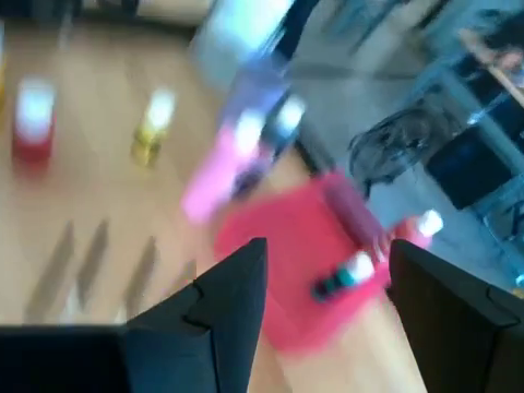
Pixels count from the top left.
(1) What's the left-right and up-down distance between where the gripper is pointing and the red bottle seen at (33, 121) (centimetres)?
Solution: 25.9 to the left, then 0.3 up
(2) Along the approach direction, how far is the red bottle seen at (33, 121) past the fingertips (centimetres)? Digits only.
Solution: 23.4
